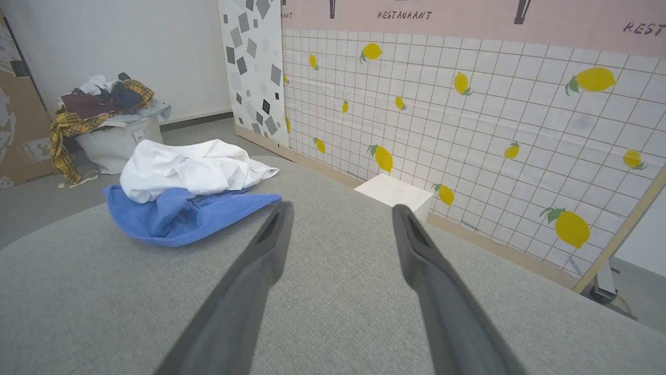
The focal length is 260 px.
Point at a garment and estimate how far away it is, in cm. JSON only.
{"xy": [169, 222], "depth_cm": 32.8}
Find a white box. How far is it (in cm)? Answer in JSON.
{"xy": [382, 188], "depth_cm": 92.9}
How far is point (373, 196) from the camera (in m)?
0.878
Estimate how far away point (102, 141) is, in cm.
114.2
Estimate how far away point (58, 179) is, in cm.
121.0
